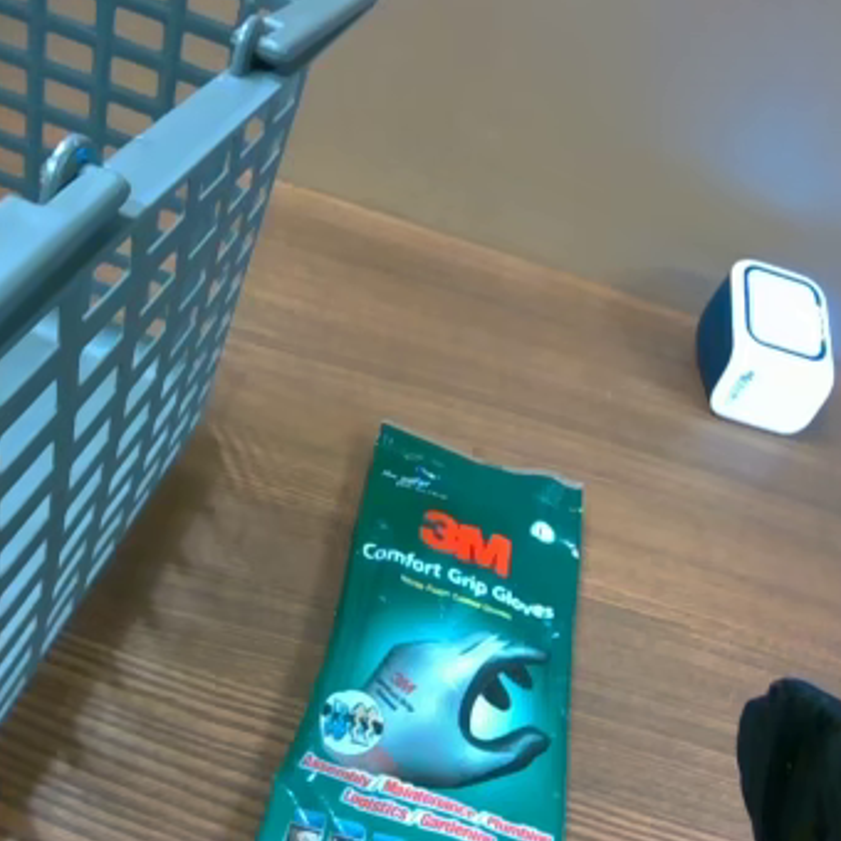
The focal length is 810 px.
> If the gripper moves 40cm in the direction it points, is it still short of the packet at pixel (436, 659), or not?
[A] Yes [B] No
B
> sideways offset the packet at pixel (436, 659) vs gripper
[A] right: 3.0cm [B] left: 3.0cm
A
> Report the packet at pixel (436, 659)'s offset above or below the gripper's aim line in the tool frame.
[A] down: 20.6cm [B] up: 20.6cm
A
